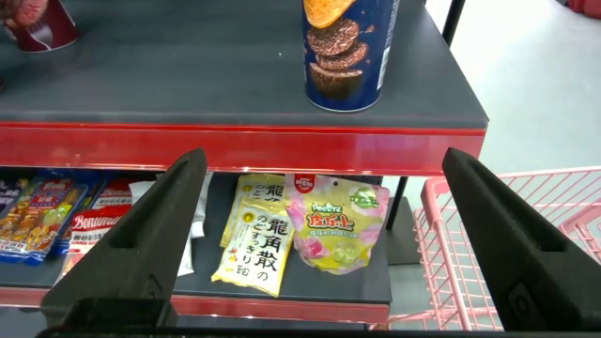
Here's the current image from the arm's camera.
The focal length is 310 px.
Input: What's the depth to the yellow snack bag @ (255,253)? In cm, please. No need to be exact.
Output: I'd say 63 cm.
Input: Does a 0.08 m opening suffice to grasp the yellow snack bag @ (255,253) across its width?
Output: No.
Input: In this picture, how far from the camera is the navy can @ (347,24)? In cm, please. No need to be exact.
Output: About 21 cm.
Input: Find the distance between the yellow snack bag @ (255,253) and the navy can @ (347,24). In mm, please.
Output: Around 515 mm.
